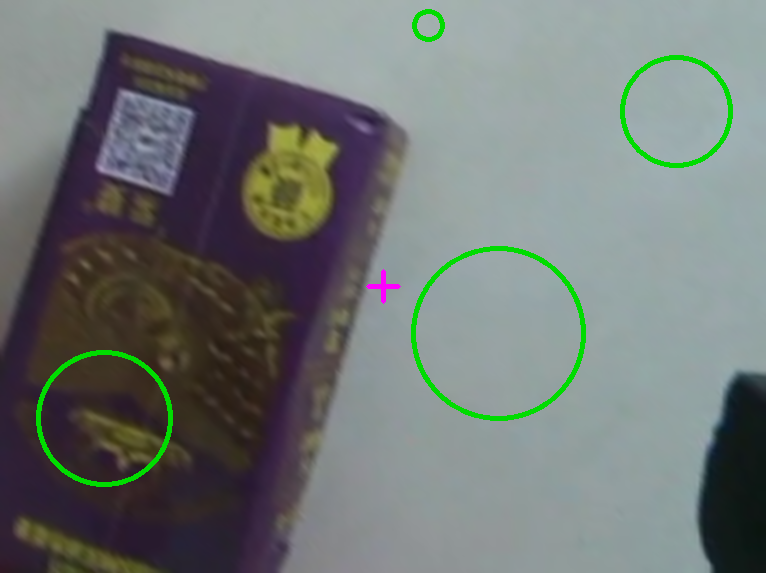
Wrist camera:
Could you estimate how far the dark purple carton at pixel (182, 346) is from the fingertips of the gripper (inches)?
1.7 in
